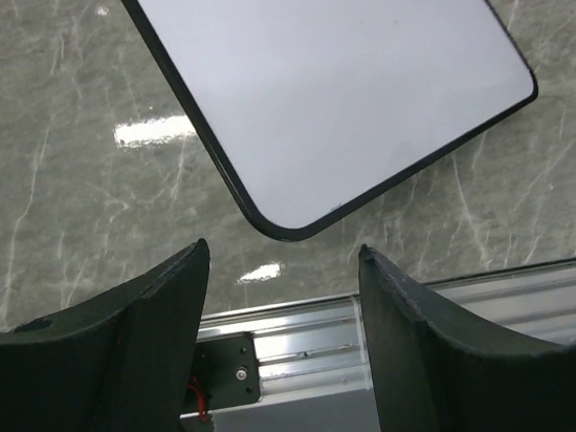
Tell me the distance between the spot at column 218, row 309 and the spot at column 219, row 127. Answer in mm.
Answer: About 253 mm
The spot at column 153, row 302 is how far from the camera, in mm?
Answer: About 97 mm
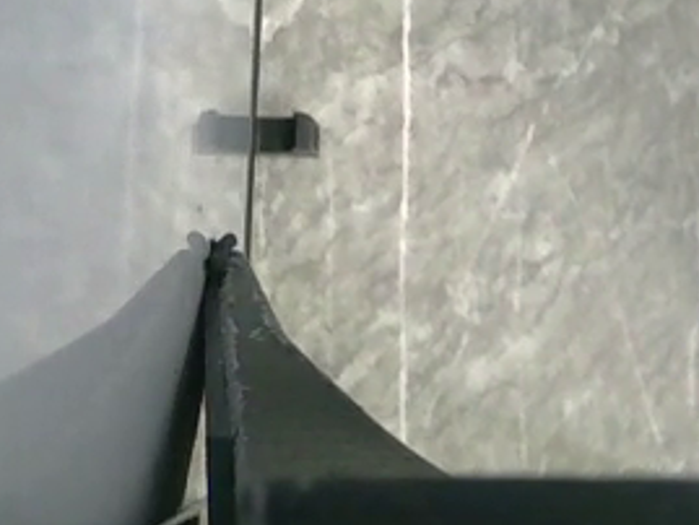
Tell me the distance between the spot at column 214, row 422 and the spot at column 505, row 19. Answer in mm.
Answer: About 414 mm
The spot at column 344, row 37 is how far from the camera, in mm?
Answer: About 409 mm
